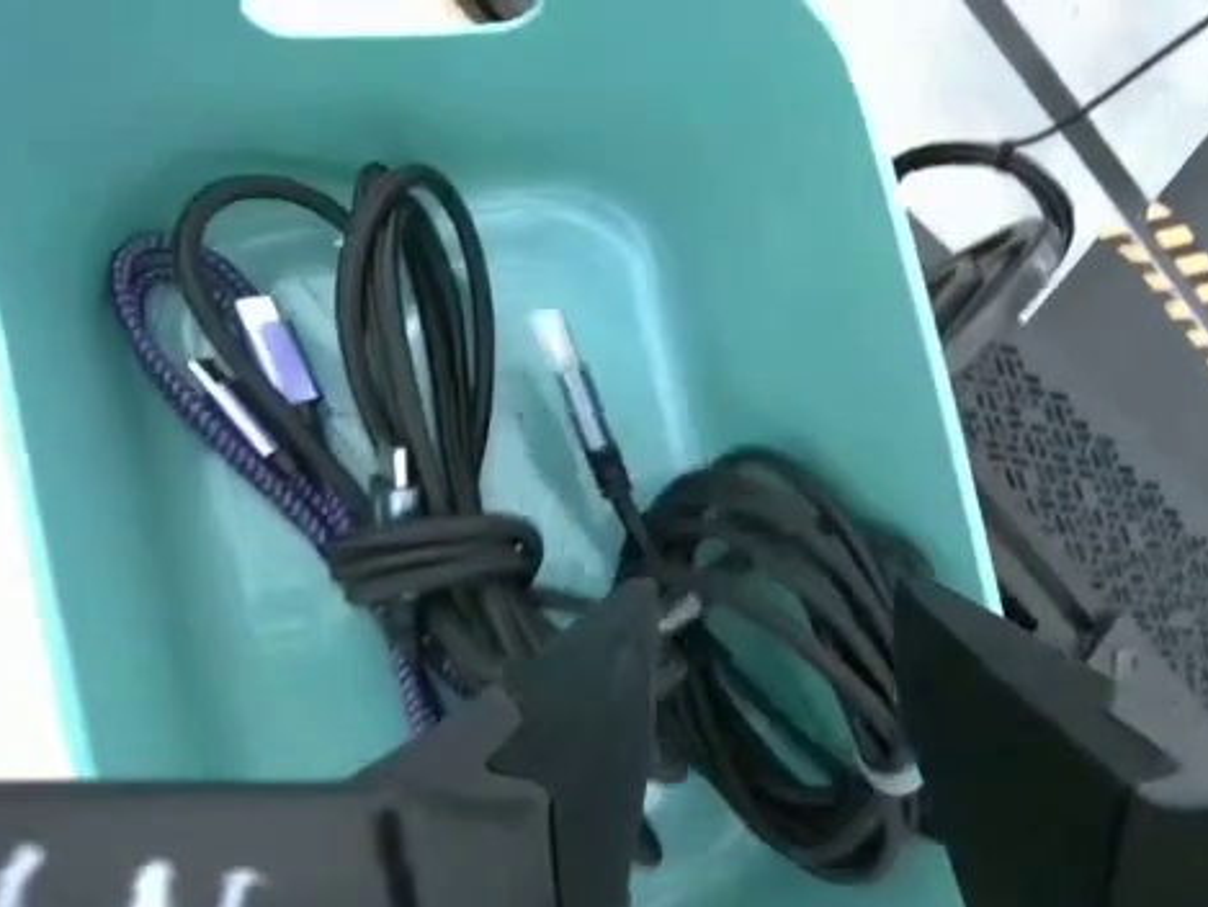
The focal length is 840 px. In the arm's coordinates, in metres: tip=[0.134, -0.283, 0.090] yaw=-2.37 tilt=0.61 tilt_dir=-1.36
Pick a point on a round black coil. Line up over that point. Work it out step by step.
Round black coil: pixel (794, 619)
Where the gripper would land: (596, 603)
Error right in the picture: about 0.024 m
Error up in the picture: about -0.002 m
Picture right, in the arm's axes = (cos(yaw), sin(yaw)) = (cos(-2.37), sin(-2.37)) = (-0.717, -0.697)
Picture up, in the arm's axes = (-sin(yaw), cos(yaw)) = (0.697, -0.717)
Move = error right * picture right + error up * picture up = 0.024 * (-0.717, -0.697) + (-0.002) * (0.697, -0.717) = (-0.019, -0.015) m
Target = tip + move = (0.134, -0.283) + (-0.019, -0.015) = (0.115, -0.298) m
Distance to move = sqrt((-0.019)^2 + (-0.015)^2) = 0.024 m
Lined up to begin with (within 0.02 m)? 0.024 >= 0.02, so no
